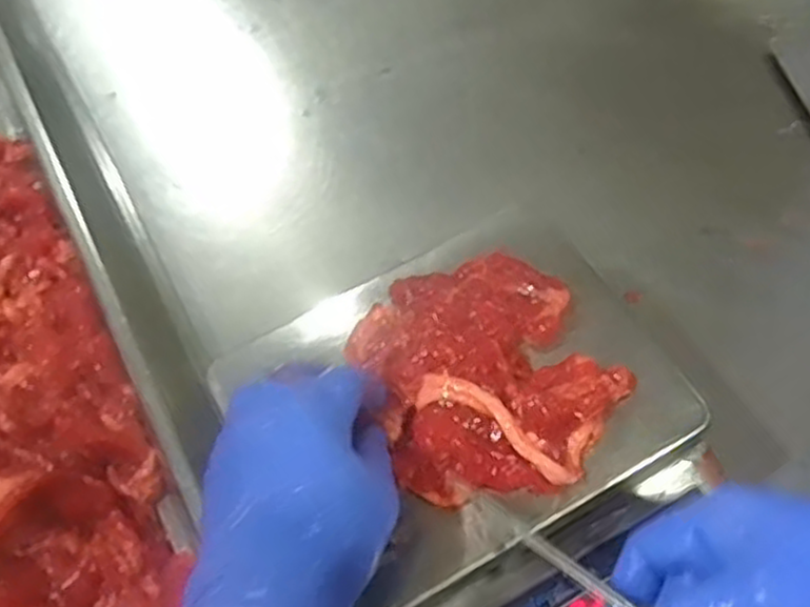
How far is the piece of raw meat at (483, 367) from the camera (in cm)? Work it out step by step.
Edge pixels: (396, 476), (634, 374)
Actual span ≈ 13.6 cm
Span in pixels = sqrt((634 - 396)^2 + (476 - 374)^2) = 259 px
Focal length ≈ 800 px
Depth = focal length * actual span / span in pixels = 800 * 13.6 / 259 = 42.0 cm
